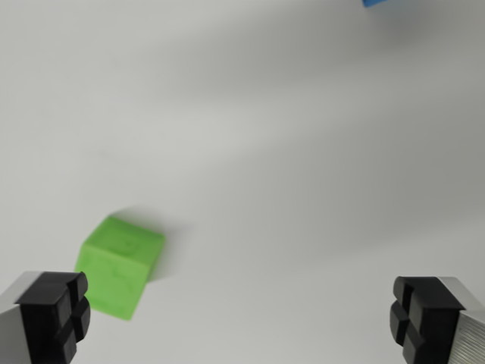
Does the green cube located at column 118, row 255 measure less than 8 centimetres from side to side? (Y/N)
Y.
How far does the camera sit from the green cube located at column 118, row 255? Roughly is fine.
12 inches.
